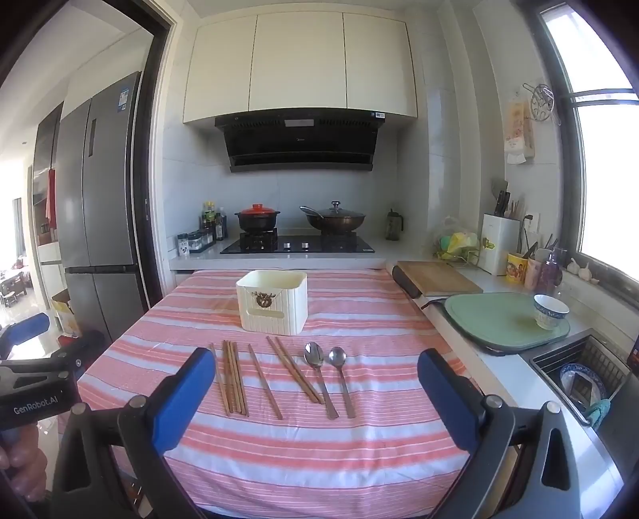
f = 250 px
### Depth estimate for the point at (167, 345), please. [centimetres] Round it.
The point at (167, 345) sits about 52 cm away.

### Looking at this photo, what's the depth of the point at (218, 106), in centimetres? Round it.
Estimated at 99 cm.

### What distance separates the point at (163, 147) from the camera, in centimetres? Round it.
Somewhere near 88 cm.

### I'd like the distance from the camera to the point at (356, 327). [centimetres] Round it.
Estimated at 62 cm.

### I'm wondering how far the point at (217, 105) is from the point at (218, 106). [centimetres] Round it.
Somewhere around 1 cm.

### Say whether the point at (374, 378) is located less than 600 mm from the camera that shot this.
yep

